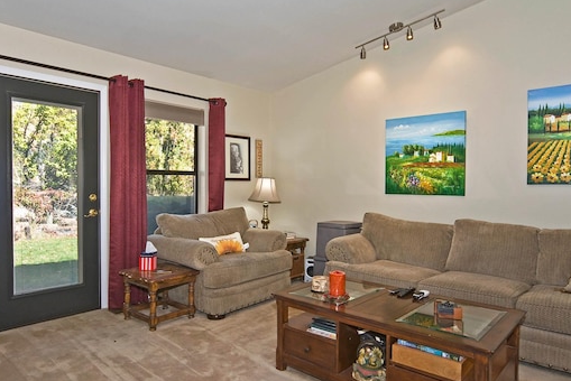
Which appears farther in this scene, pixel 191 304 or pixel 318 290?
pixel 191 304

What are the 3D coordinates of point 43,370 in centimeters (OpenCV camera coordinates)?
(-152, 113, 250)

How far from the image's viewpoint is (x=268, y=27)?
3.71 m

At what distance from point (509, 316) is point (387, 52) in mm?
3132

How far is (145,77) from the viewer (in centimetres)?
412

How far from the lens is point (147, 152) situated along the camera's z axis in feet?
13.8

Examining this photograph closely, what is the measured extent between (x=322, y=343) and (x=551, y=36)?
318 centimetres

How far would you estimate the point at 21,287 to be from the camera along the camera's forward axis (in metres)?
3.31

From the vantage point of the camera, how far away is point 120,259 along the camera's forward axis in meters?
3.74

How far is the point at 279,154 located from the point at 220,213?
4.79 ft

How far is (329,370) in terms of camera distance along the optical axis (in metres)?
2.36

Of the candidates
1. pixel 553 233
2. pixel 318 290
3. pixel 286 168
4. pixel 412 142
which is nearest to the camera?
pixel 318 290

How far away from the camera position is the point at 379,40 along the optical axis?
170 inches

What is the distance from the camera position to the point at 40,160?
3.41 meters

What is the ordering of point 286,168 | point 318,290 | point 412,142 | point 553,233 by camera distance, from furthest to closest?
point 286,168 → point 412,142 → point 553,233 → point 318,290

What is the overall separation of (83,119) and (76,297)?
1.63 metres

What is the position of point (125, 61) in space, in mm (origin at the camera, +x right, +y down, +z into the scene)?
(-1575, -1270, 3939)

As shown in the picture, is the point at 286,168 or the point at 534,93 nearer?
the point at 534,93

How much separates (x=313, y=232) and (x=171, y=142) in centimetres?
207

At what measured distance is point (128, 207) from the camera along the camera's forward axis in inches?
149

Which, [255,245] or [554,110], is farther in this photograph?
[255,245]

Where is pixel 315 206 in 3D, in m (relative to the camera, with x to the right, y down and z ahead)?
(0.38, 0.21, 5.15)

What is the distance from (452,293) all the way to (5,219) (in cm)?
354
